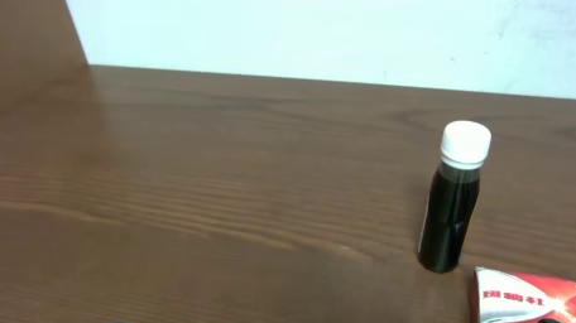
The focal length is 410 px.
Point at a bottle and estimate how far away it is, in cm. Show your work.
Pixel: (466, 135)
Endpoints: (429, 191), (475, 202)
Size in pixels = sqrt((475 - 429)**2 + (202 - 191)**2) = 47 px
Real size ~ 3.1 cm
Distance from the camera = focal length * real size / size in pixels = 410 * 3.1 / 47 = 27.0 cm
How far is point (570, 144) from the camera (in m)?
0.459
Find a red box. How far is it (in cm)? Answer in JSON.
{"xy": [517, 298], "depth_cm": 25.7}
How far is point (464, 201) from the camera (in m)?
0.274
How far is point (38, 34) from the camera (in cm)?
58.7
